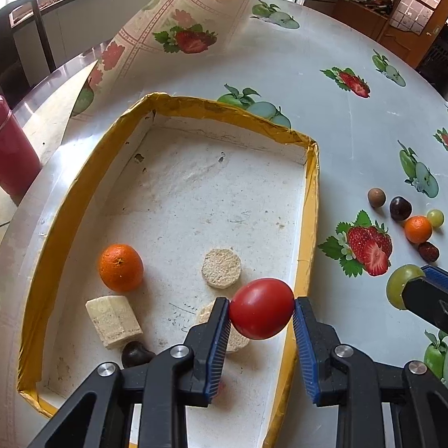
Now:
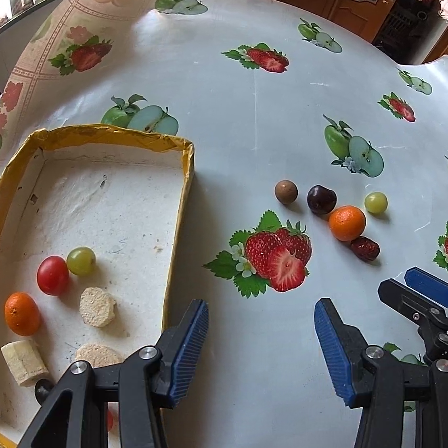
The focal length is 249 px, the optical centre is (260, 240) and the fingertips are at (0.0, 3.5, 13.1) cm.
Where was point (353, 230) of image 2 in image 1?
[424, 235]
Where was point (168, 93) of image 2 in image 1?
[277, 95]
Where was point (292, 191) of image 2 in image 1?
[382, 197]
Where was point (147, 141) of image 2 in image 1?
[272, 131]
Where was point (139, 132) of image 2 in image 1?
[267, 122]
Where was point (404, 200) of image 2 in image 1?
out of view
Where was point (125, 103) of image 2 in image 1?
[239, 93]
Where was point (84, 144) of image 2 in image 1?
[205, 119]
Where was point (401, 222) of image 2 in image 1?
out of view
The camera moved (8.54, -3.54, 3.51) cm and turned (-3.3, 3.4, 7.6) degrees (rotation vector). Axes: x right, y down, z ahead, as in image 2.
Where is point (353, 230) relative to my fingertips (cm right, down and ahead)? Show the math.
Same point in image 1: (424, 235)
Lens distortion: too large to triangulate
Depth by eye ~ 21.7 cm
Right of the camera ~ 8.5 cm
Down from the camera ~ -0.9 cm
From the fingertips = (right, down, depth) - fingertips = (8.5, -0.9, 21.7) - (0.0, 3.5, 13.1) = (8.5, -4.4, 8.6) cm
Would the fingertips close on that exact spot? no
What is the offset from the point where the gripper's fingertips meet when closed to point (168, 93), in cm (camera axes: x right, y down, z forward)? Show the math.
Same point in image 1: (277, 95)
Lens distortion: too large to triangulate
Depth by eye ~ 23.0 cm
Right of the camera ~ -10.3 cm
Down from the camera ~ -16.5 cm
From the fingertips = (right, down, depth) - fingertips = (-10.3, -16.5, 23.0) - (0.0, 3.5, 13.1) = (-10.3, -20.0, 9.9) cm
Would the fingertips close on that exact spot? no
